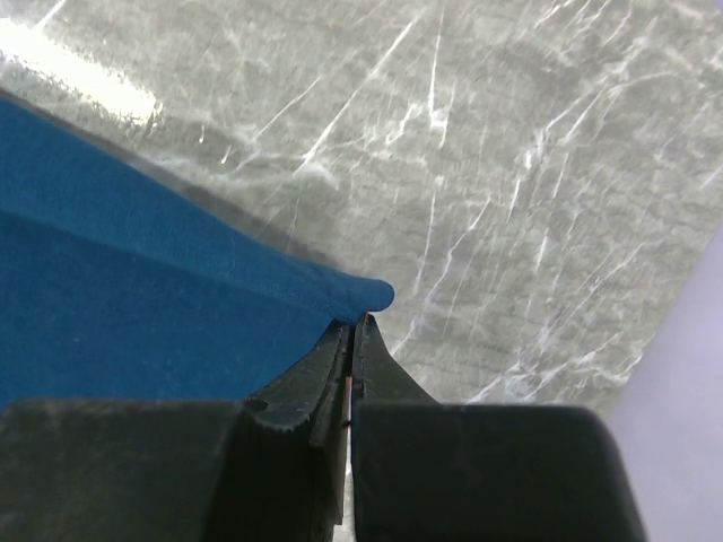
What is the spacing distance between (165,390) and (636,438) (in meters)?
0.305

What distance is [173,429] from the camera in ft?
0.107

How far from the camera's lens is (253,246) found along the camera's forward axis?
0.718ft

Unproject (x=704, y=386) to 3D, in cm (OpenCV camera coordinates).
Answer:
(21.8, 7.7, 28.6)

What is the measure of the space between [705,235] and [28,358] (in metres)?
0.398

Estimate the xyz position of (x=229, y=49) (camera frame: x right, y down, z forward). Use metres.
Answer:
(-0.065, -0.101, 0.203)

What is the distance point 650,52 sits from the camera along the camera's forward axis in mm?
253

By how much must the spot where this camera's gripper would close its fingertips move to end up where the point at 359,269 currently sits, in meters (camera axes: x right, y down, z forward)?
(0.000, -0.018, 0.090)

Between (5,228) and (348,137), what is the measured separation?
16.1 centimetres

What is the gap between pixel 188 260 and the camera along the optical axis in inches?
8.27

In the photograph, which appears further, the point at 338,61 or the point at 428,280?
the point at 428,280

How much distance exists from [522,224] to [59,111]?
0.237 metres

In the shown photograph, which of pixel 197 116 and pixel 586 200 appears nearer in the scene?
pixel 197 116

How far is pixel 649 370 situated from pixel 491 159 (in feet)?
0.621

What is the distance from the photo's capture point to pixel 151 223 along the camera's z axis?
198mm

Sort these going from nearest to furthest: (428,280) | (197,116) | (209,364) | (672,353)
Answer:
(197,116) < (209,364) < (428,280) < (672,353)

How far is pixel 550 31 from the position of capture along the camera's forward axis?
9.33 inches

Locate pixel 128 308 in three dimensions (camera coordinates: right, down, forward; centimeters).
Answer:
(-11.7, 1.9, 21.3)

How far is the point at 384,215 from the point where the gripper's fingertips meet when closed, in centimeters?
9.9

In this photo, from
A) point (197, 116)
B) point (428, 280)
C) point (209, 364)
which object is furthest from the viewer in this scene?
point (428, 280)

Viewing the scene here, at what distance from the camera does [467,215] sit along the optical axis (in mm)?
247

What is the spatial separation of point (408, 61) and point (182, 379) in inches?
7.83

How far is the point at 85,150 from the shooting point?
191mm

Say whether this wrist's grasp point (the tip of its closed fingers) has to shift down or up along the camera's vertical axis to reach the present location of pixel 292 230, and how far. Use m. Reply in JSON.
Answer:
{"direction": "up", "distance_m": 0.038}

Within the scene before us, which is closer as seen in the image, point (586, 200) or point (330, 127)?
point (330, 127)

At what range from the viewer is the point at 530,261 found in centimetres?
26.2

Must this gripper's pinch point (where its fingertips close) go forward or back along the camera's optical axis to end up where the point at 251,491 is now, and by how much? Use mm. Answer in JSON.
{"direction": "back", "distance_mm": 110}
